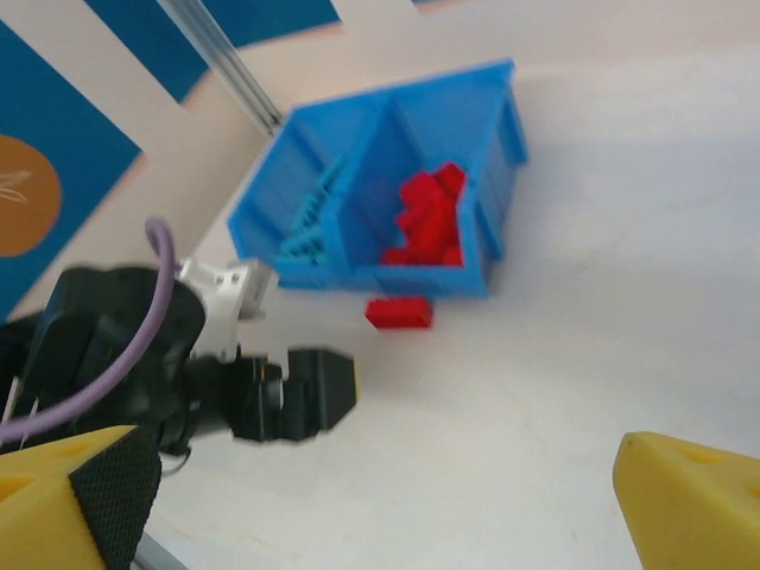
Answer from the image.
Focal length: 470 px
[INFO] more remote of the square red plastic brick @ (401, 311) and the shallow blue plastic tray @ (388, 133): the shallow blue plastic tray
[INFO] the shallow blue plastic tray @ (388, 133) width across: 33.2 cm
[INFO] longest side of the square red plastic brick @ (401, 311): 6.8 cm
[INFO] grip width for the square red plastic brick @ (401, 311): 3.2 cm
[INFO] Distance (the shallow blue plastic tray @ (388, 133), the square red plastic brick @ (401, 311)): 22.0 cm
